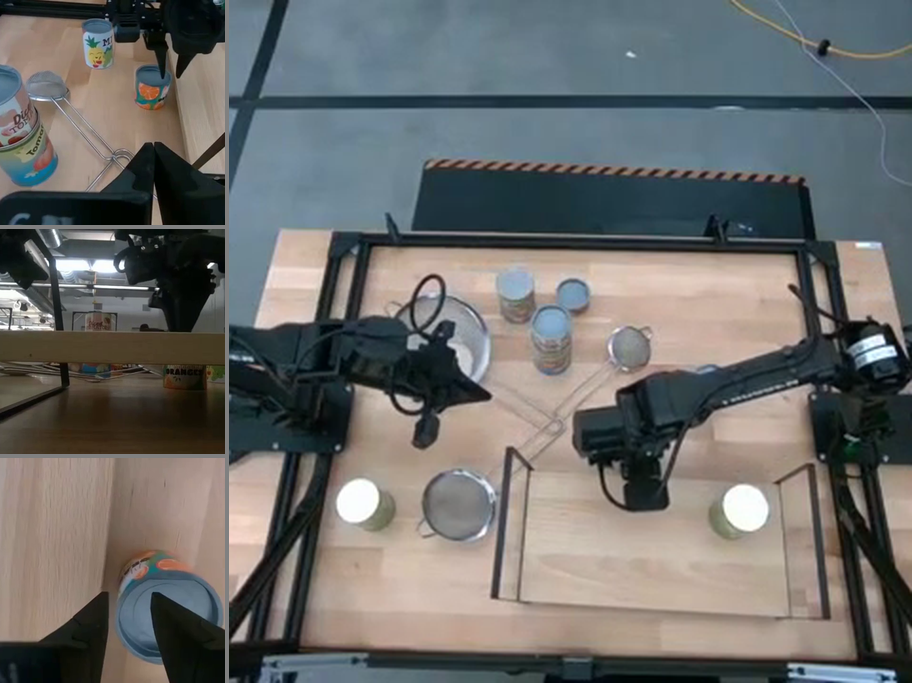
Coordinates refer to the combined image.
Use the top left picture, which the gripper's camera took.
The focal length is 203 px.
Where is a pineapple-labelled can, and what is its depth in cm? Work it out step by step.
Position in the image: (97, 44)
Edges: (97, 19), (97, 69)
Apparent size = 69 - 19 = 50 px
Real size ≈ 10.3 cm
Distance = focal length · real size / apparent size = 203 · 10.3 / 50 = 41.8 cm
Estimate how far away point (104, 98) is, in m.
0.392
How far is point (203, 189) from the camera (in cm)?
5.9
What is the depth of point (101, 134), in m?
0.337
